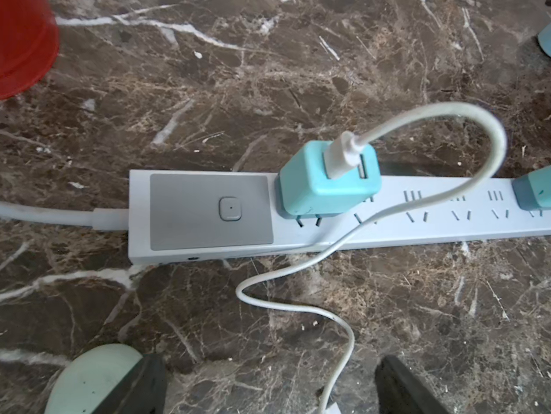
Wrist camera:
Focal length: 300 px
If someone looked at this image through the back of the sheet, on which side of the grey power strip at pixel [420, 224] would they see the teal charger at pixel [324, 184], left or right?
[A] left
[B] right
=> B
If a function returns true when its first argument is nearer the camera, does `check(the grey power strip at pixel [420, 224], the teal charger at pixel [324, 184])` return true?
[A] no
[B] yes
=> A
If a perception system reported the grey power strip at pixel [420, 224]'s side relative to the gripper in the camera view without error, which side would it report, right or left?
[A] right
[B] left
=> A
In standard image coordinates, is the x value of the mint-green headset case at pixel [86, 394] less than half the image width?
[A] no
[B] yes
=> B
